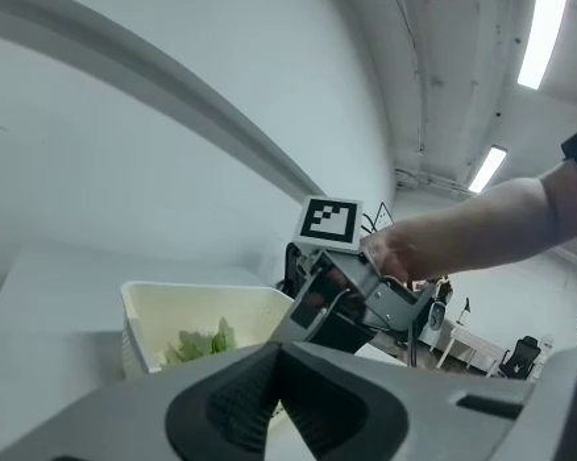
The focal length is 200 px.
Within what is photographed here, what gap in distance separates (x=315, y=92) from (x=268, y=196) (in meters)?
0.777

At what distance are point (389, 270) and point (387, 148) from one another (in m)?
3.339

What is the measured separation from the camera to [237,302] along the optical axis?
1.317ft

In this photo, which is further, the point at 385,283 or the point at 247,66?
the point at 247,66

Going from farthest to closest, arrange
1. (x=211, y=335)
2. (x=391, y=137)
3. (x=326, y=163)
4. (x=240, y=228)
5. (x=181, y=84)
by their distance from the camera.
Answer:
(x=391, y=137), (x=326, y=163), (x=240, y=228), (x=181, y=84), (x=211, y=335)

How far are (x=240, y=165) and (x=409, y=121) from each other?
8.549 ft

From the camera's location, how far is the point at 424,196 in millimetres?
4091

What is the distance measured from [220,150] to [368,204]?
93.25 inches

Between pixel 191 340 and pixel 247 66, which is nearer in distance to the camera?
pixel 191 340

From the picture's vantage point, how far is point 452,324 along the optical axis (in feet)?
10.305

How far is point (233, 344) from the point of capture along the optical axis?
0.920 feet

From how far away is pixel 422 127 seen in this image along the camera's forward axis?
231.9 cm

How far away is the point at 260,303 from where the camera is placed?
456 millimetres

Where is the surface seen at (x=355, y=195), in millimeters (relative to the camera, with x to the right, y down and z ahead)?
(778, -416, 2277)

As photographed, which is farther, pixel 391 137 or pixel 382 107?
pixel 391 137

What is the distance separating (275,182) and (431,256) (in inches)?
49.29

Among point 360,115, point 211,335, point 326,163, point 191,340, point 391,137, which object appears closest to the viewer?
point 191,340

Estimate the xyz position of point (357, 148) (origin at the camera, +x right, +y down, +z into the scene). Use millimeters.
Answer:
(722, -870, 1980)

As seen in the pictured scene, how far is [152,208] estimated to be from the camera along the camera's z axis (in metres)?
0.775

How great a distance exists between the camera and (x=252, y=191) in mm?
1224

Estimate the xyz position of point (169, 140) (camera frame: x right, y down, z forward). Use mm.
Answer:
(-508, -401, 751)

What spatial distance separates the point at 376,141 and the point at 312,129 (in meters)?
1.516

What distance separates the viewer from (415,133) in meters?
2.542
